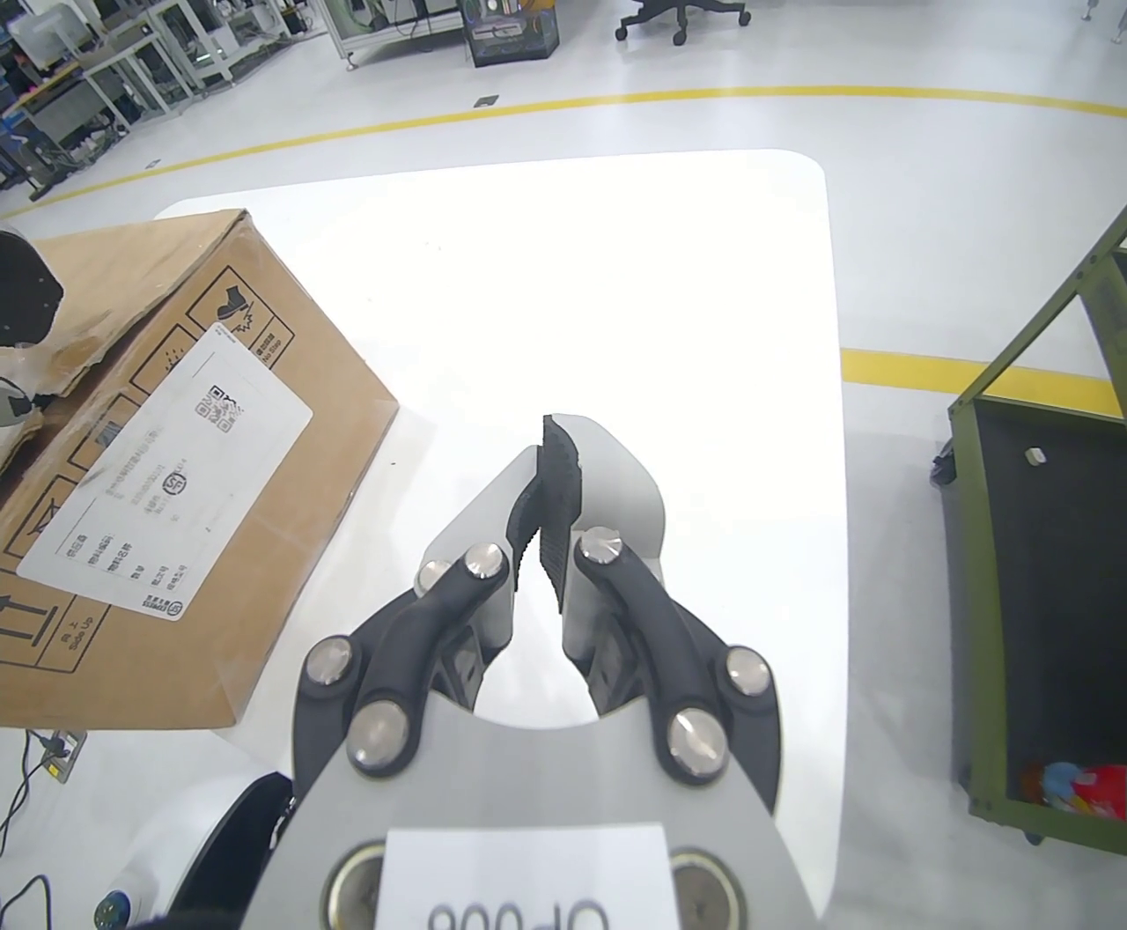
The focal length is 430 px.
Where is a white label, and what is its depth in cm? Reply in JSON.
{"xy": [146, 524], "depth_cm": 18.3}
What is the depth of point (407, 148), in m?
2.00
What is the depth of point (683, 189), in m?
0.40
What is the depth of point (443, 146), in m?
1.94
